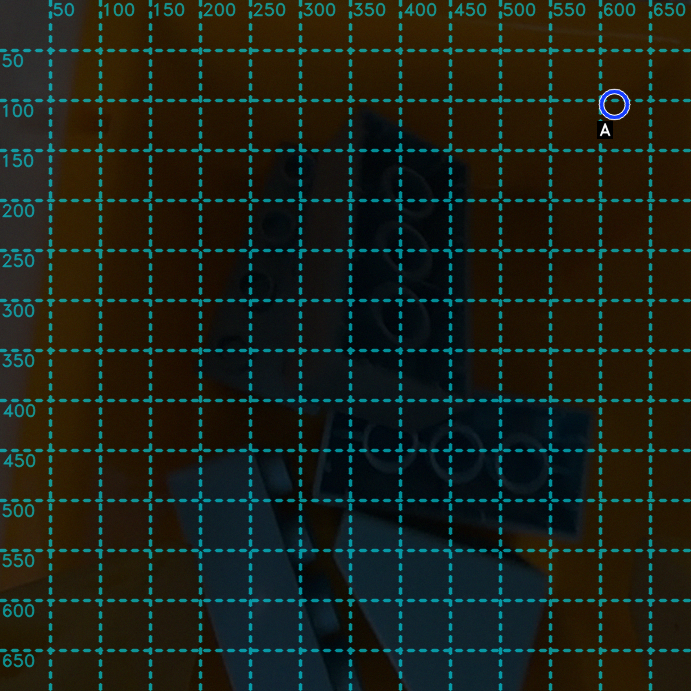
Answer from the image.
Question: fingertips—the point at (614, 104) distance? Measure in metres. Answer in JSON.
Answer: {"answer_m": 0.104}

